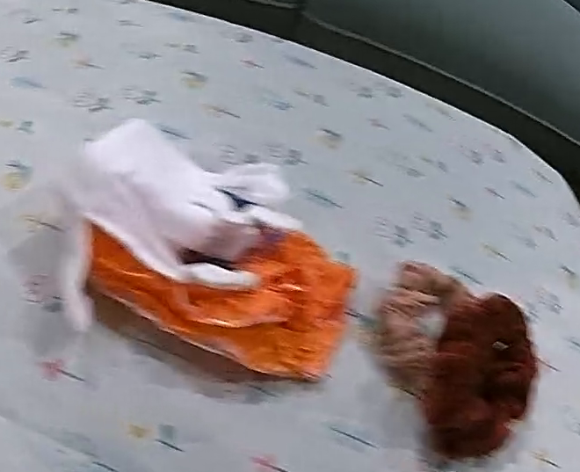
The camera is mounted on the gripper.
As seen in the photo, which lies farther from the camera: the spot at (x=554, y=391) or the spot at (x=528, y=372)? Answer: I think the spot at (x=554, y=391).
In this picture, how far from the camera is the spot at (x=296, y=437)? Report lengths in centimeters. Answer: Maybe 22.1 centimeters.
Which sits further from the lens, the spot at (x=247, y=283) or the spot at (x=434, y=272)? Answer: the spot at (x=434, y=272)
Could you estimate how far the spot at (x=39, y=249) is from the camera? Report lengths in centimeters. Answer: Around 23.6 centimeters.
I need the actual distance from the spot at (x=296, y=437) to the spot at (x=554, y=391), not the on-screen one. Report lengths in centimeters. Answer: My estimate is 17.1 centimeters.
